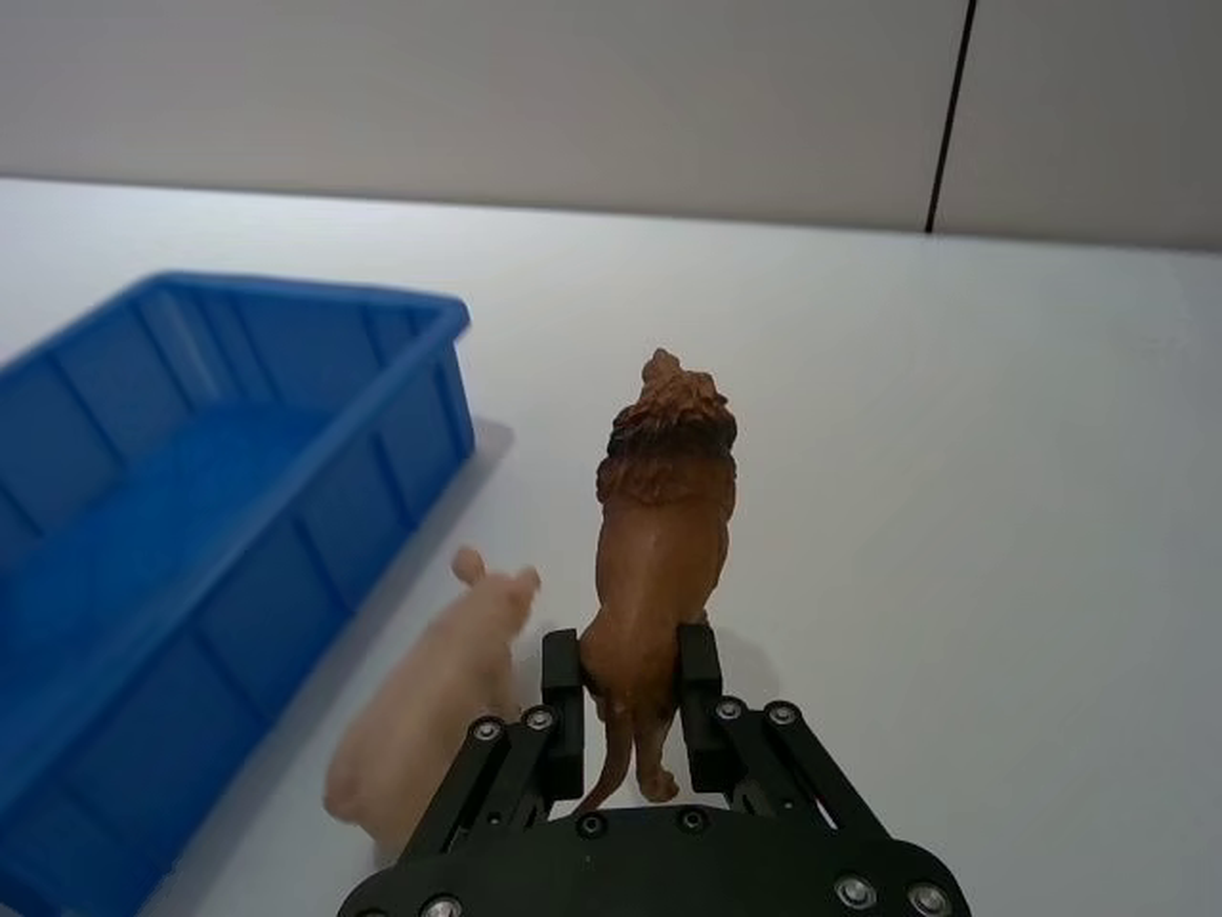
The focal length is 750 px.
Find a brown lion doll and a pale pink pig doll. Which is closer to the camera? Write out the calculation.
Brown lion doll: at (661, 516), depth ≈ 16.5 cm
Pale pink pig doll: at (430, 707), depth ≈ 19.5 cm
Depths: 16.5 < 19.5
Closer to the camera: brown lion doll
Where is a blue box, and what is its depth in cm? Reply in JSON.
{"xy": [411, 449], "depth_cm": 30.1}
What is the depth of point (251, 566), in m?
0.224
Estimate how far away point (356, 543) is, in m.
0.277
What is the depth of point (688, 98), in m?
0.482
